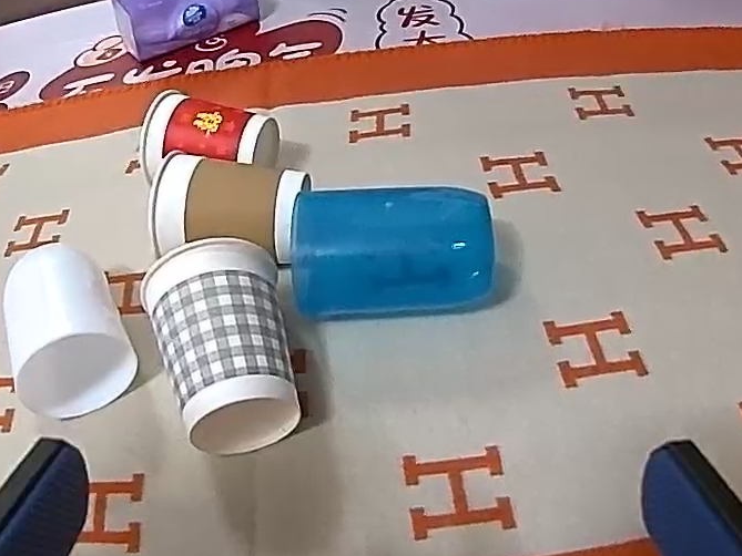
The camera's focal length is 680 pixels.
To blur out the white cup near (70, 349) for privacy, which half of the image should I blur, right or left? Left.
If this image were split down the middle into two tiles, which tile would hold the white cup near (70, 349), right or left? Left.
